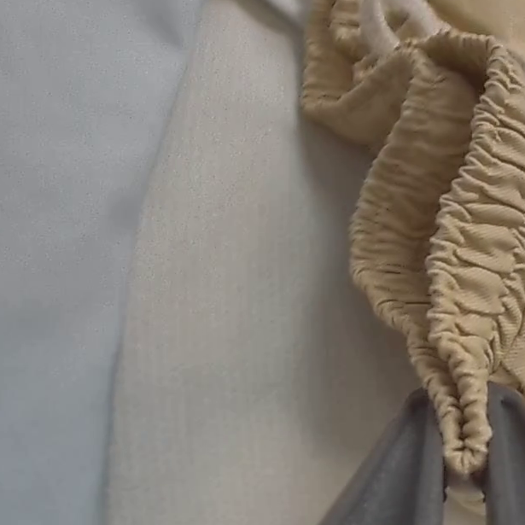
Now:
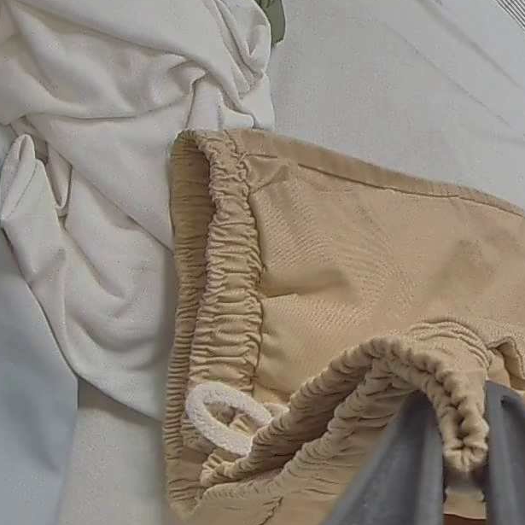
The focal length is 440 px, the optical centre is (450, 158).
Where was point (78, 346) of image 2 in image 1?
out of view
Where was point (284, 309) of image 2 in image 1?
out of view
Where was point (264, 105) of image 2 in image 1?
out of view
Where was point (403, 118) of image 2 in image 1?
out of view
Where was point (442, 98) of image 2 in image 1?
out of view
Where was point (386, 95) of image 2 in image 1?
out of view
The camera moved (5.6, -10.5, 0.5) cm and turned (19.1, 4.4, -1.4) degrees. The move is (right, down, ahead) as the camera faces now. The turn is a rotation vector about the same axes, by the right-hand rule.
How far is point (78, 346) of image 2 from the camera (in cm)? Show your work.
In image 1: out of view, so can't triangulate
Depth by eye ≈ 12.3 cm
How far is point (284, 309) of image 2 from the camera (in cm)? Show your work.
In image 1: out of view, so can't triangulate
Depth by eye ≈ 18.1 cm
